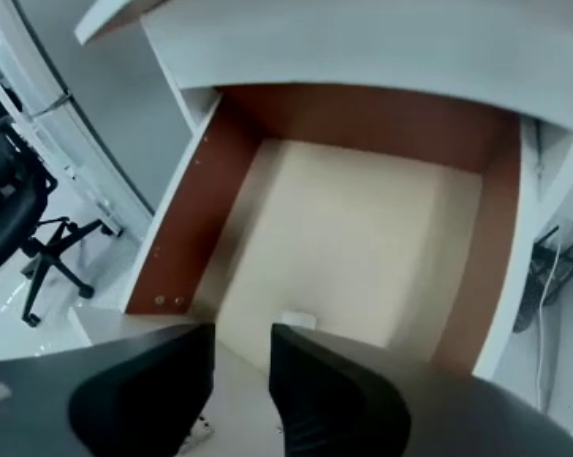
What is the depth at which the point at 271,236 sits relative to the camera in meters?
0.29

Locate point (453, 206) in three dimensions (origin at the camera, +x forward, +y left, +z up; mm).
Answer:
(234, -177, 20)

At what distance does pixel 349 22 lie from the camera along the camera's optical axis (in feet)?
0.34

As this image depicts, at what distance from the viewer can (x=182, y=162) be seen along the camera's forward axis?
0.782ft

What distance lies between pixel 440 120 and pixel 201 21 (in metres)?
0.21

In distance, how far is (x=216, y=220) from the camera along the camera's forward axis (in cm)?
30.1

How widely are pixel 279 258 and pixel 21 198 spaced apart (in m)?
1.22

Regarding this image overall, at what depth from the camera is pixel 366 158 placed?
0.28 metres

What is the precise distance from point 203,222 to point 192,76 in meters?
0.17

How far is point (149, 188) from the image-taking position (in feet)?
1.97

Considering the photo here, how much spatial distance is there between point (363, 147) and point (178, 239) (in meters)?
0.24

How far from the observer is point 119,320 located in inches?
7.55

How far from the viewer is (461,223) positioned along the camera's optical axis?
22.8 cm

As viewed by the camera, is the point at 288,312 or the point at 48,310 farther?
the point at 48,310

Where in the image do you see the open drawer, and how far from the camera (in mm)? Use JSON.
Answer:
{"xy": [179, 203], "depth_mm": 243}

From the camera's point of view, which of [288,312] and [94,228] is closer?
[288,312]

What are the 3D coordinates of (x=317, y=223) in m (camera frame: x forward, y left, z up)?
(0.279, -0.036, 0.005)

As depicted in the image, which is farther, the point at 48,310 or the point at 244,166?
the point at 48,310
